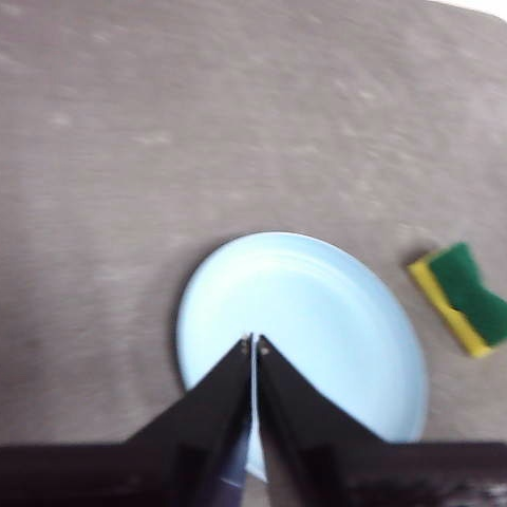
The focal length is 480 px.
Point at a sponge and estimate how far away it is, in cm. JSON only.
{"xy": [468, 297], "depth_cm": 45.8}
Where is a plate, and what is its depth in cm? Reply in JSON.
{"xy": [320, 329], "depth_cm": 39.3}
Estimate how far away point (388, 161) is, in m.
0.574
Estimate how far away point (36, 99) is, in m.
0.409
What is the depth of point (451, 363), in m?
0.440
